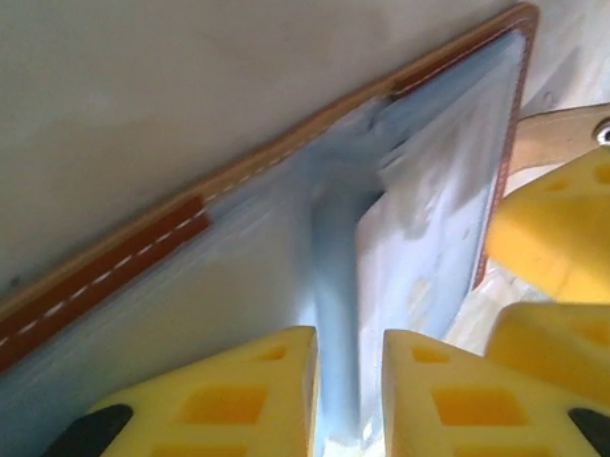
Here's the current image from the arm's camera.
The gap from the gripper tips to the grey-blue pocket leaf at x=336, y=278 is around 0.014 metres.
